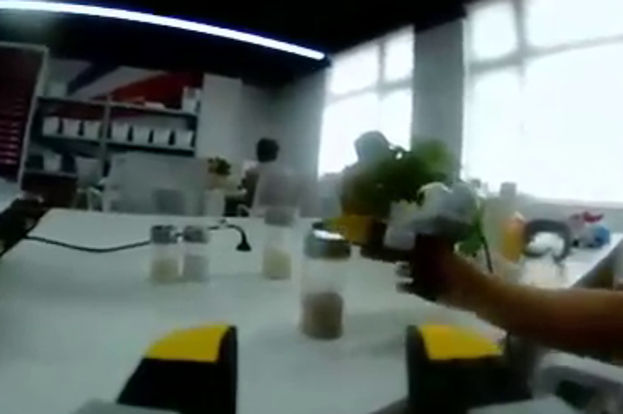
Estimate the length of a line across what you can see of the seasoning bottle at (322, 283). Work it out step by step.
Actual size ≈ 4.9 cm
Edges: (301, 282), (345, 286)
Apparent size = √((345 - 301)² + (286 - 282)²) = 44 px
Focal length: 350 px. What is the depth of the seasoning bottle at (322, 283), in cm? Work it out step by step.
Distance from the camera = focal length · actual size / apparent size = 350 · 4.9 / 44 = 39.0 cm
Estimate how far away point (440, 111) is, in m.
3.142
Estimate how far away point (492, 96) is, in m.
2.700
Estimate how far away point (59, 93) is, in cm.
404.0
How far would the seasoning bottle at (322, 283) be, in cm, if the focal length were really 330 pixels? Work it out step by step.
Distance from the camera = focal length · actual size / apparent size = 330 · 4.9 / 44 = 36.8 cm
